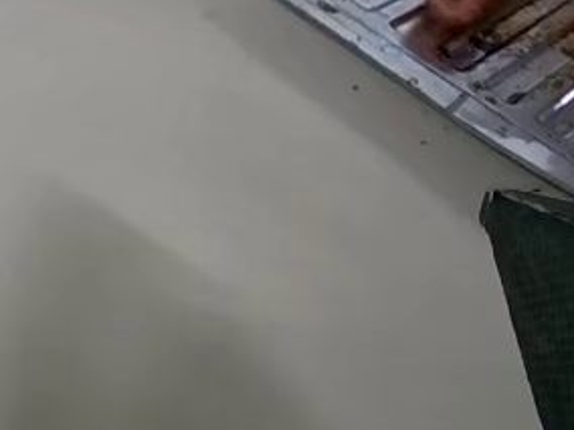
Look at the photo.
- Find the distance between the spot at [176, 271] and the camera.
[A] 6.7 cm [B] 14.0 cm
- [B] 14.0 cm
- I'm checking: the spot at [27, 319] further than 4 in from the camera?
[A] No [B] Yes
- [B] Yes
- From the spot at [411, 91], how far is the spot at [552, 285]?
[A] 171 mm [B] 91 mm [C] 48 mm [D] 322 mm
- [B] 91 mm
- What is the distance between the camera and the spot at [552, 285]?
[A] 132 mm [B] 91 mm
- [B] 91 mm
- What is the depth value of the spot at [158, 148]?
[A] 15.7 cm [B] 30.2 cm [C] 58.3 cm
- [A] 15.7 cm
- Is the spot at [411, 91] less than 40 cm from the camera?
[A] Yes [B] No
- [A] Yes
